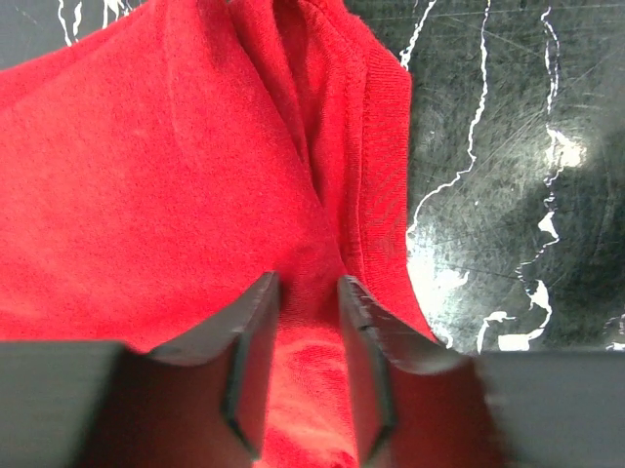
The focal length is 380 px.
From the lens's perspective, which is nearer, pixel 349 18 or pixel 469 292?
pixel 349 18

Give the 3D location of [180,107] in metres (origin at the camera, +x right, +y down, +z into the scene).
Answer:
(-0.049, -0.047, 0.137)

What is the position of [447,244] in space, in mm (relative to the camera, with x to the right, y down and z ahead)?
(59, 3, 167)

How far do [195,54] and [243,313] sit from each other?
9.0cm

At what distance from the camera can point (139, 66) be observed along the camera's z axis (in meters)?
0.140

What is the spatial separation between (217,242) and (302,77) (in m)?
0.073

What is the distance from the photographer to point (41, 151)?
15.9cm

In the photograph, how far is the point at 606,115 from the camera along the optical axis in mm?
143

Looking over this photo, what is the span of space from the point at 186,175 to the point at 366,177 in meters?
0.072

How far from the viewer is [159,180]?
0.501 feet

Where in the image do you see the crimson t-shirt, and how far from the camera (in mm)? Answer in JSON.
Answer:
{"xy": [146, 175], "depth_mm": 153}

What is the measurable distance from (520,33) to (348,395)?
0.527ft

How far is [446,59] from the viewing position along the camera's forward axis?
0.472 ft

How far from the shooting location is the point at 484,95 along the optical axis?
146 millimetres

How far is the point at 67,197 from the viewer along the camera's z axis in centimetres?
16.2

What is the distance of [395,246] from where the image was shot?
0.165 meters

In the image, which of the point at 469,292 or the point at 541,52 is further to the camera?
the point at 469,292

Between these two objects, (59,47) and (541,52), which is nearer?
(541,52)
